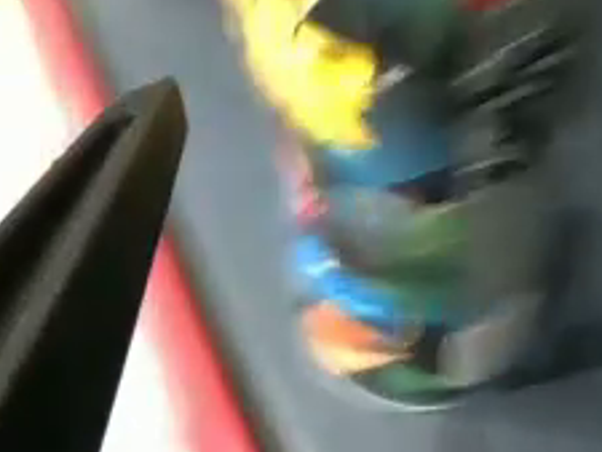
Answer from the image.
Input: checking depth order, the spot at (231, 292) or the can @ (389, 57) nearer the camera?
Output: the can @ (389, 57)
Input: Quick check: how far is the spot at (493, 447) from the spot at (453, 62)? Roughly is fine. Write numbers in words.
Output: five inches
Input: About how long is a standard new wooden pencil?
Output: A standard new wooden pencil is about 19 centimetres (7.5 inches) long.
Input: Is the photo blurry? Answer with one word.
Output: Yes
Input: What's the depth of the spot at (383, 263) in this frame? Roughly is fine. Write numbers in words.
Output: seven inches
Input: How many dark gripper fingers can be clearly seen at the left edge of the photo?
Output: There is one dark gripper finger at the left edge.
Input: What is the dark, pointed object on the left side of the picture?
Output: It looks like a finger of the gripper holding the camera.
